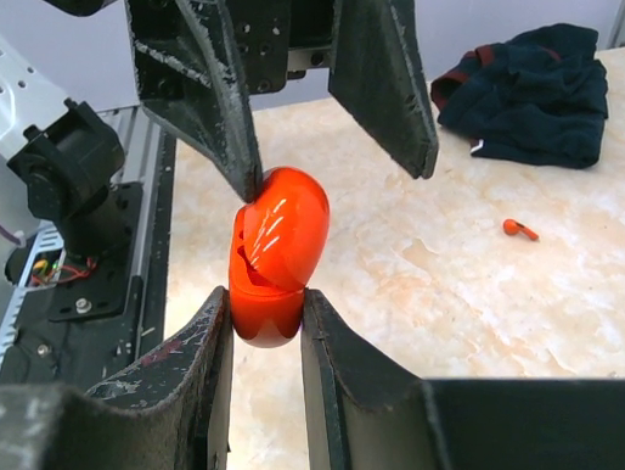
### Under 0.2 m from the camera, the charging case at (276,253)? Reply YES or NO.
YES

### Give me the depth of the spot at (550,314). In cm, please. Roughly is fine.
40 cm, roughly.

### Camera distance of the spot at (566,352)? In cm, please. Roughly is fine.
Maybe 37 cm.

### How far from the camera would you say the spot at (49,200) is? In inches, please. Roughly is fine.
16 in or so.

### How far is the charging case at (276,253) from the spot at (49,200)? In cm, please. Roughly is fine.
Around 36 cm.

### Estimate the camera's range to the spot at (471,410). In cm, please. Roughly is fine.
3 cm.

